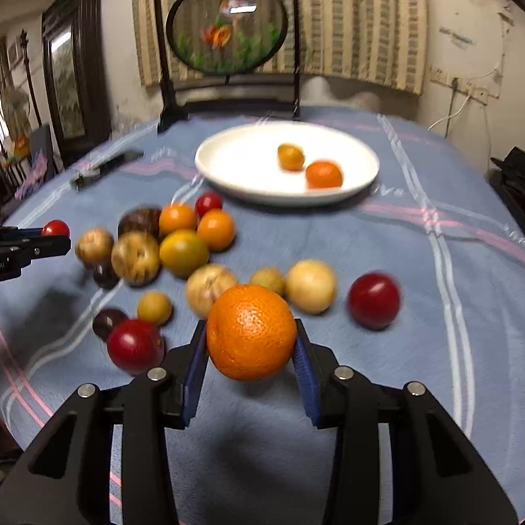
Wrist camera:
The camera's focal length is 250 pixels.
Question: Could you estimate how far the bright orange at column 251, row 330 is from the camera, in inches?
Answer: 3.6 in or so.

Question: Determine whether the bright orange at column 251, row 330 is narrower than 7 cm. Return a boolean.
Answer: true

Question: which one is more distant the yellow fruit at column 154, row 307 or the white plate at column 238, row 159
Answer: The white plate is farther.

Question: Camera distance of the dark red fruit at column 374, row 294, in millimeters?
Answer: 149 mm.

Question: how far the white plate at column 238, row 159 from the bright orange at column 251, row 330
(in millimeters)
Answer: Looks like 329 mm.

